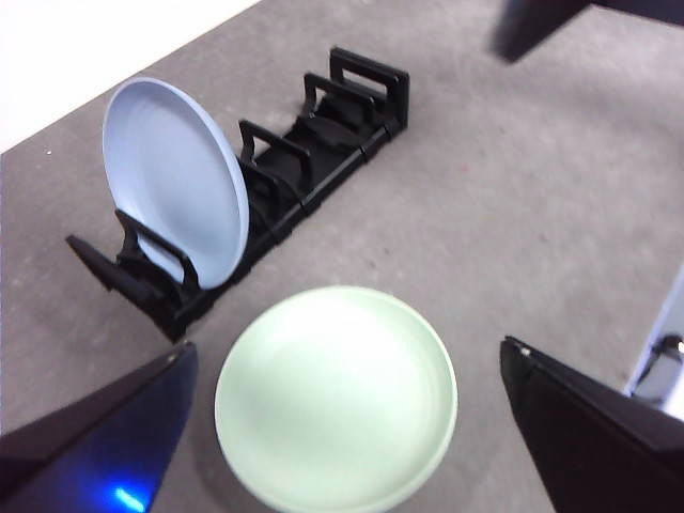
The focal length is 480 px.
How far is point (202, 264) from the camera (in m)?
0.481
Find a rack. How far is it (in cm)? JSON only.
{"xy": [322, 133], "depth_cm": 61.4}
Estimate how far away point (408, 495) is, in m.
0.362
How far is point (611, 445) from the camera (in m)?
0.087
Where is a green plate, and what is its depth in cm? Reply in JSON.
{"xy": [337, 397], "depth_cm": 41.9}
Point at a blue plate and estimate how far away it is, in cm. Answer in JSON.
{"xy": [176, 176], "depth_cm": 46.9}
